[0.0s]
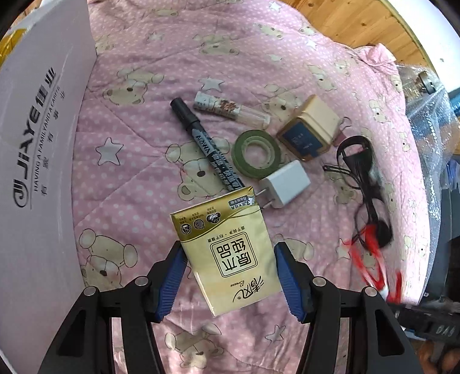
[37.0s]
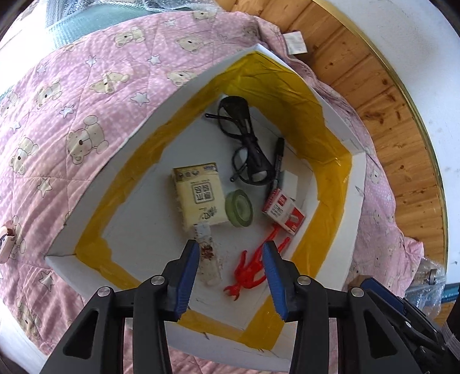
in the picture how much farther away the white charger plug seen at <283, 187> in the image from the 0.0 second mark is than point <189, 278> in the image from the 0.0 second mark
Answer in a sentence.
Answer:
Along the optical axis, the white charger plug seen at <283, 187> in the image from the 0.0 second mark lies beyond point <189, 278> in the image from the 0.0 second mark by 0.9 inches.
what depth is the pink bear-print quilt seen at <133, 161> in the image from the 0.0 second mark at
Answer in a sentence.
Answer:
The picture puts the pink bear-print quilt seen at <133, 161> in the image from the 0.0 second mark at a depth of 5.8 inches.
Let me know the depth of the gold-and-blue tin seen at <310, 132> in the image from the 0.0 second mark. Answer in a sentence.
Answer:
The camera's distance to the gold-and-blue tin seen at <310, 132> in the image from the 0.0 second mark comes out to 6.3 inches.
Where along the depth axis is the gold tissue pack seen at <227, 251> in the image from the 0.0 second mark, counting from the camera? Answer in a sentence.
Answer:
The gold tissue pack seen at <227, 251> in the image from the 0.0 second mark appears at a camera distance of 4.0 inches.
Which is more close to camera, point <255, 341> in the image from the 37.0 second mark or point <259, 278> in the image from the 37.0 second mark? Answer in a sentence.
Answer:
Looking at point <255, 341> in the image from the 37.0 second mark and point <259, 278> in the image from the 37.0 second mark, the camera sits closer to point <255, 341> in the image from the 37.0 second mark.
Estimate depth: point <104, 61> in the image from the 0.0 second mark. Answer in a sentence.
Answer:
The camera is separated from point <104, 61> in the image from the 0.0 second mark by 6.1 inches.
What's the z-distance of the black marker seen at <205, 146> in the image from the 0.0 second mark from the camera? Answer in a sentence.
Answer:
The camera's distance to the black marker seen at <205, 146> in the image from the 0.0 second mark comes out to 6.3 inches.
